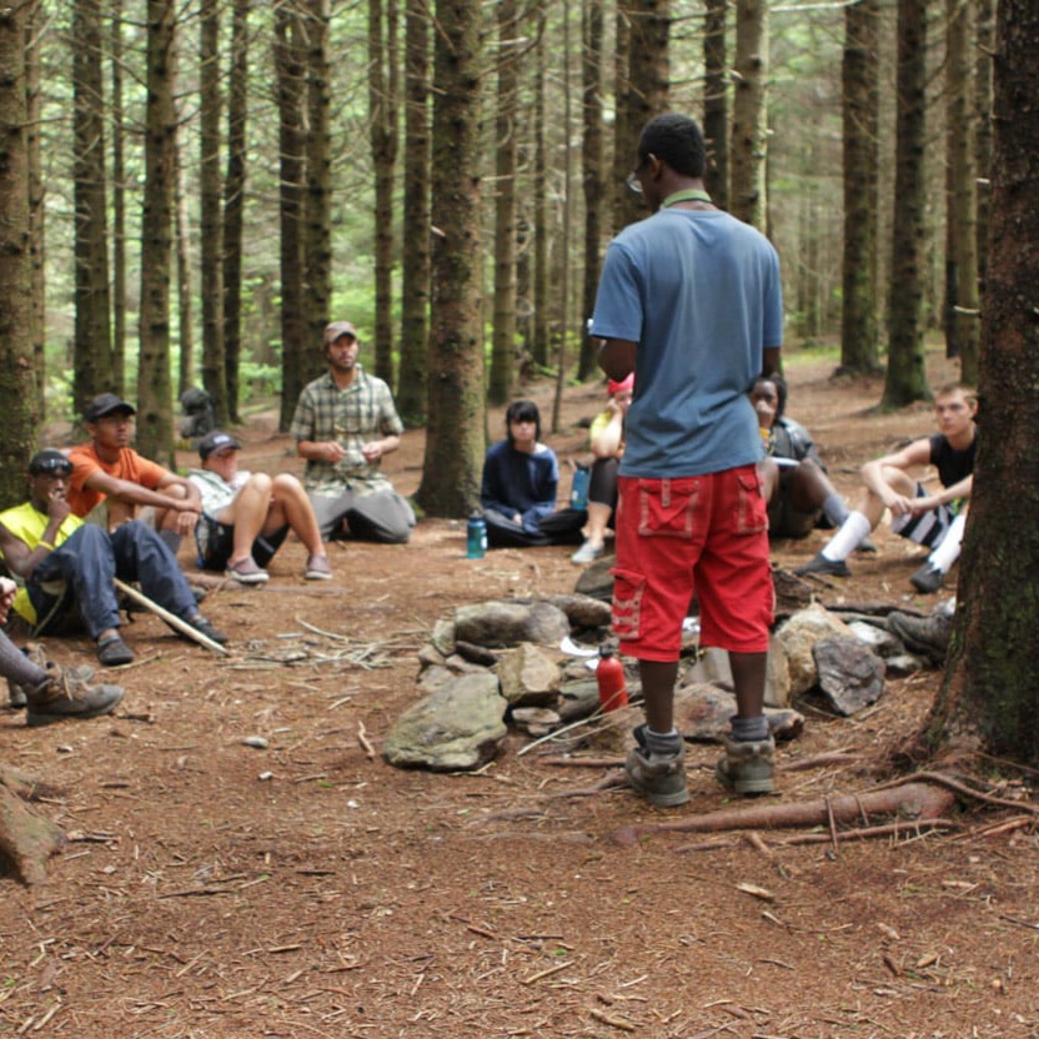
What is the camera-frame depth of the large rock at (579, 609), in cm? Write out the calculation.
Opposite edges: (549, 602), (611, 610)
True size parallel to the image plane ≈ 30.3 cm
Size in pixels = √((611 − 549)² + (610 − 602)²) = 63 px
Focal length ≈ 1320 px
Distance = focal length × true size ÷ size in pixels = 1320 × 30.3 ÷ 63 = 634.9 cm
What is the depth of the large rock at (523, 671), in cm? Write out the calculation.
Opposite edges: (493, 671), (562, 671)
True size parallel to the image plane ≈ 27.8 cm
Size in pixels = 562 − 493 = 69 px
Distance = focal length × true size ÷ size in pixels = 1320 × 27.8 ÷ 69 = 531.8 cm
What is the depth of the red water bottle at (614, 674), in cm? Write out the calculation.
Opposite edges: (606, 643), (615, 710)
True size parallel to the image plane ≈ 26.2 cm
Size in pixels = √((615 − 606)² + (710 − 643)²) = 68 px
Distance = focal length × true size ÷ size in pixels = 1320 × 26.2 ÷ 68 = 508.6 cm
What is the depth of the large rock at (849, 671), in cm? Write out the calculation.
Opposite edges: (849, 636), (849, 716)
True size parallel to the image plane ≈ 32.1 cm
Size in pixels = 716 − 636 = 80 px
Distance = focal length × true size ÷ size in pixels = 1320 × 32.1 ÷ 80 = 529.6 cm
